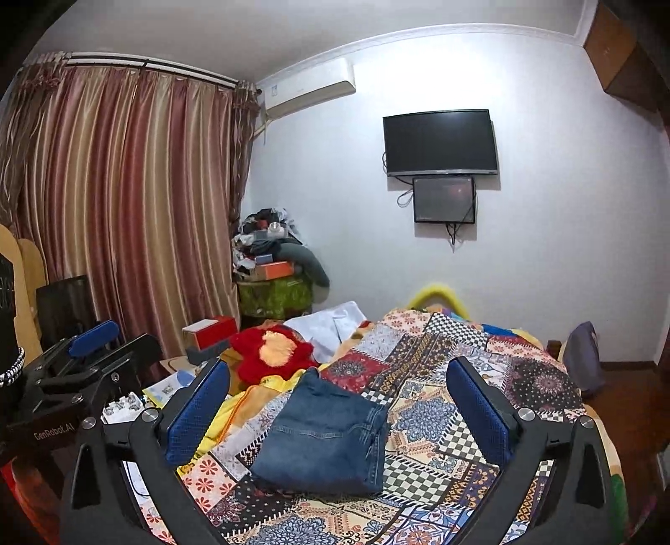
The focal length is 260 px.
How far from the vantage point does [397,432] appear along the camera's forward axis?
18.85 inches

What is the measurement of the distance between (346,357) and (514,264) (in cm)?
129.1

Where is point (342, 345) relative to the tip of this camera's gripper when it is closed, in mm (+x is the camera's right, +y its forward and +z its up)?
(15, 786, -189)

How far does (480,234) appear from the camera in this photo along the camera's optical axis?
57.49 inches

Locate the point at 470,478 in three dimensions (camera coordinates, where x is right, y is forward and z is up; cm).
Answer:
(23.4, 31.2, -34.5)

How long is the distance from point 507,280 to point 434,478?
4.857 ft

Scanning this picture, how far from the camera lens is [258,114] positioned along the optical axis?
2099mm

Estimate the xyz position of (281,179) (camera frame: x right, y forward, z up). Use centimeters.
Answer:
(-50.5, 213.7, 92.2)

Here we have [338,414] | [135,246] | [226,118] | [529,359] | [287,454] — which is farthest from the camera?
[226,118]

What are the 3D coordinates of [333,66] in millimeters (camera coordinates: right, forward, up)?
(-40, 1500, 1700)

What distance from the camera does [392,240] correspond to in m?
1.778

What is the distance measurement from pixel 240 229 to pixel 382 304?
1.419 metres

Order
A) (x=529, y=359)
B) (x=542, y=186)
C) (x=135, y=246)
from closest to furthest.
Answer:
(x=529, y=359) → (x=542, y=186) → (x=135, y=246)

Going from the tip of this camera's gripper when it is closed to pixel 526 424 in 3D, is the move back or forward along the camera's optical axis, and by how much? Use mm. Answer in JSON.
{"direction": "back", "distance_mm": 72}

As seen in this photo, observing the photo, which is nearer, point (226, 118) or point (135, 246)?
point (135, 246)

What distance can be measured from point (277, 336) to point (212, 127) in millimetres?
1981

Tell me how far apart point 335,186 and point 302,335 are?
1.302 metres

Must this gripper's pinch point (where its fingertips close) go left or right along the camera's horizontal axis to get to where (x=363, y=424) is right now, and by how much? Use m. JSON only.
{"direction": "right", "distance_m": 0.045}

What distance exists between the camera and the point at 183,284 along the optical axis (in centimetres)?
165.7

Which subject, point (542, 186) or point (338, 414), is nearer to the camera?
point (338, 414)

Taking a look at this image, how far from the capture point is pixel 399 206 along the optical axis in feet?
5.572

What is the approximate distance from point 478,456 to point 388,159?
66.84 inches

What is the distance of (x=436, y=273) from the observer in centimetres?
167.1

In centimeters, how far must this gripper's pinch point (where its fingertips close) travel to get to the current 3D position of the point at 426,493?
38.2

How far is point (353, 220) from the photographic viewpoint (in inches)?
74.75

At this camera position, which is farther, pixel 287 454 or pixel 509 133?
pixel 509 133

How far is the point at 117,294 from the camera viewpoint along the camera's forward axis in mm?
1251
